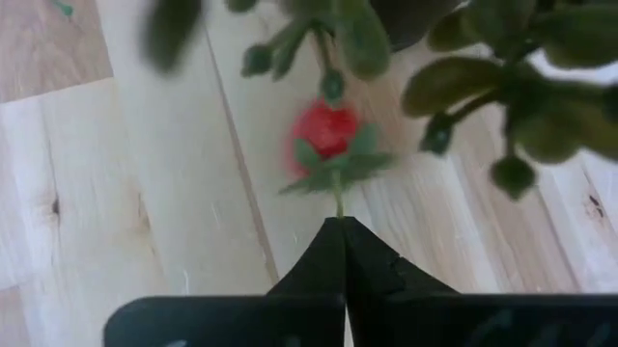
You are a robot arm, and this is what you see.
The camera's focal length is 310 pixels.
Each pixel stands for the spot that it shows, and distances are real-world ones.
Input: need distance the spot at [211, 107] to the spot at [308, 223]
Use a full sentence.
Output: From the spot at [211, 107] to the spot at [308, 223] it is 6.5 centimetres.
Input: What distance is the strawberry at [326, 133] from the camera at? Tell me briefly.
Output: The strawberry at [326, 133] is at a depth of 13.4 centimetres.
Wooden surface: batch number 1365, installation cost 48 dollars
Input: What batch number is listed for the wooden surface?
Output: The wooden surface's batch number is 1365.
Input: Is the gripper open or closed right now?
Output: The gripper looks closed, with its dark jaws together.
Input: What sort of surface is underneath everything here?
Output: Light wood-look planks
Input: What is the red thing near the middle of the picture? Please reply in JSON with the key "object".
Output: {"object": "strawberry"}
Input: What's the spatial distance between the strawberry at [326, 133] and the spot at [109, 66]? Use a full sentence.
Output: Between the strawberry at [326, 133] and the spot at [109, 66], the distance is 9.8 centimetres.
